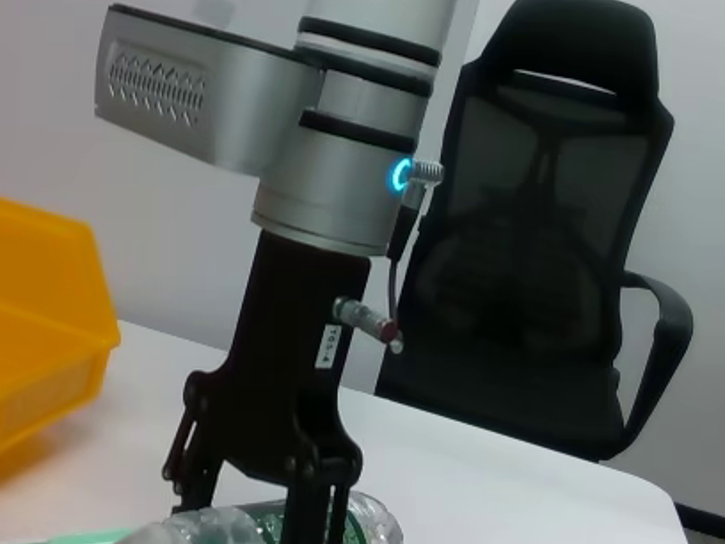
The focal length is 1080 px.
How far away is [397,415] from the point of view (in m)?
0.812

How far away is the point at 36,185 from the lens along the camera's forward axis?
0.877 m

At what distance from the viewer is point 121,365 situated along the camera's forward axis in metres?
0.767

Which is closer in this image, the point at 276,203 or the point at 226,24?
the point at 276,203

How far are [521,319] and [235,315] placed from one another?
1.505 metres

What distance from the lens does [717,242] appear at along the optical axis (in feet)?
8.851

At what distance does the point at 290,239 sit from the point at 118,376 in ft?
1.208

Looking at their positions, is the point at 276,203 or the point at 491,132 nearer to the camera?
the point at 276,203

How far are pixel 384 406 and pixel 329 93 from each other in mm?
456

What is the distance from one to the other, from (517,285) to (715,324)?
68.8 centimetres

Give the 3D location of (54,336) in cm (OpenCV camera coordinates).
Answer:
(-17.7, 3.7, 62.0)

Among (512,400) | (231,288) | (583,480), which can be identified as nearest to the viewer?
(583,480)

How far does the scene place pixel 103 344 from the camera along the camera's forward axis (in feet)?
1.999

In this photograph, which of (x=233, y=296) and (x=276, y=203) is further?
(x=233, y=296)

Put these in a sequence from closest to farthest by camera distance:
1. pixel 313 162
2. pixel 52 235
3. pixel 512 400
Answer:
pixel 313 162
pixel 52 235
pixel 512 400

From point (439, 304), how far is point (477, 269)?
4.41 inches

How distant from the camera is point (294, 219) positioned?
16.09 inches

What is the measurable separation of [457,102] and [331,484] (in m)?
1.998

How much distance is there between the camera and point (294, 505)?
411mm

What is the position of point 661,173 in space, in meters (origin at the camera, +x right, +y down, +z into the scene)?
(0.728, -0.242, 2.672)

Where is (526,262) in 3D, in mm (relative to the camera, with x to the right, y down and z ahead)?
(350, -22, 2329)

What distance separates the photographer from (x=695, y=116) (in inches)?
103.58

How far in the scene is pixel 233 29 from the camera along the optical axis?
0.845 metres
